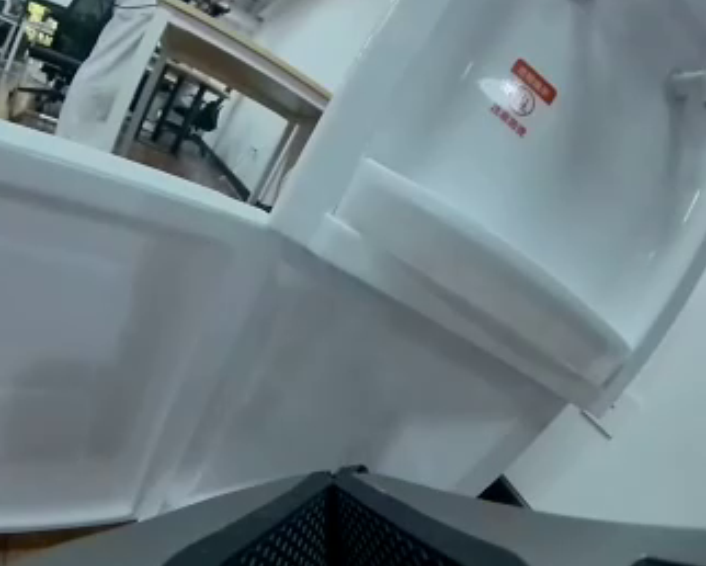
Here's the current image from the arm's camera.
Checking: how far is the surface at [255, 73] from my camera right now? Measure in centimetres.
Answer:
108.1 cm.
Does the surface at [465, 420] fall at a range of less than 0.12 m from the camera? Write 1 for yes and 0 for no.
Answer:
0
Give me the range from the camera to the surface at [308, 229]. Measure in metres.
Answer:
0.159 m.
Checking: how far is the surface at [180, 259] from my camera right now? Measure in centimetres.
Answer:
15.1 cm.
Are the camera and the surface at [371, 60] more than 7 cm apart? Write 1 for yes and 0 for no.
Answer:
1
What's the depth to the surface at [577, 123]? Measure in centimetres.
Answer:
17.4 cm.
